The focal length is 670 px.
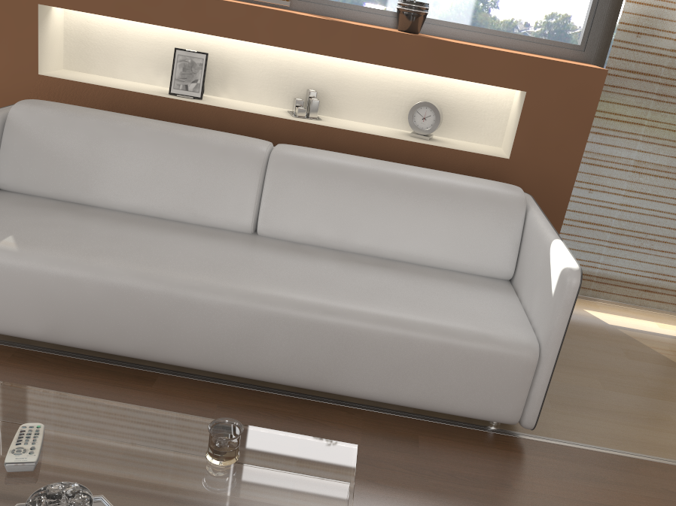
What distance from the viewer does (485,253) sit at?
2.63m

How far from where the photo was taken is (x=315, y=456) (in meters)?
1.59

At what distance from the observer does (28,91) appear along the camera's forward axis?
126 inches

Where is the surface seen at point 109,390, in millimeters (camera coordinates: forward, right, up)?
(2199, -745, -450)

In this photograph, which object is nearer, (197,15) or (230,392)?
(230,392)

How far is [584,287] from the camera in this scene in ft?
11.1

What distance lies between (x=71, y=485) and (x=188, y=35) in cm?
251

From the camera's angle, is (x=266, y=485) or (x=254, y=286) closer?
(x=266, y=485)

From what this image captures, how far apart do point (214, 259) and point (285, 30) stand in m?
1.22

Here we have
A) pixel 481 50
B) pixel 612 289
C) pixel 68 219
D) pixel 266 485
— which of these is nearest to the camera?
pixel 266 485

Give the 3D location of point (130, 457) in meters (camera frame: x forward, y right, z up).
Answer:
(1.49, -0.46, -0.45)

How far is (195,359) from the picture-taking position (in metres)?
2.24

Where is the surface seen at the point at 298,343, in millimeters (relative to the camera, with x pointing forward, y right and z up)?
(2187, -129, -298)

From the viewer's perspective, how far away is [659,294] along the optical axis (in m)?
3.37

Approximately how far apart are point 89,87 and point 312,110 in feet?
3.45

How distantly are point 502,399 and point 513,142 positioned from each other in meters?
1.36

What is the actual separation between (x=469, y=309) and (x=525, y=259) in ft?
1.27

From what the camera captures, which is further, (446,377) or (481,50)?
(481,50)

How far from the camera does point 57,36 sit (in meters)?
3.27

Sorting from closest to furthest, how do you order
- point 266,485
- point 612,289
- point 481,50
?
point 266,485 → point 481,50 → point 612,289

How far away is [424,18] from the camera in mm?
3036

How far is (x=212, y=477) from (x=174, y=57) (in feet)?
7.52

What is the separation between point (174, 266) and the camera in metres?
2.25
